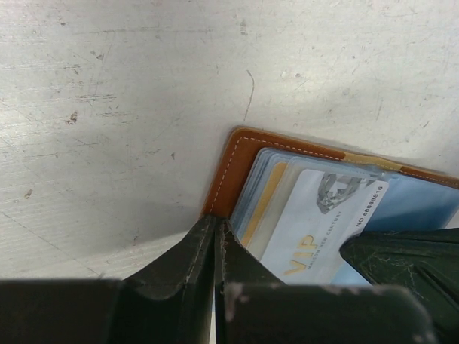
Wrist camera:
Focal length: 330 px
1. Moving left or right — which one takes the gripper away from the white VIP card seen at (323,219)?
left
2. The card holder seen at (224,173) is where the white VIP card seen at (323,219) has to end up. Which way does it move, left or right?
left
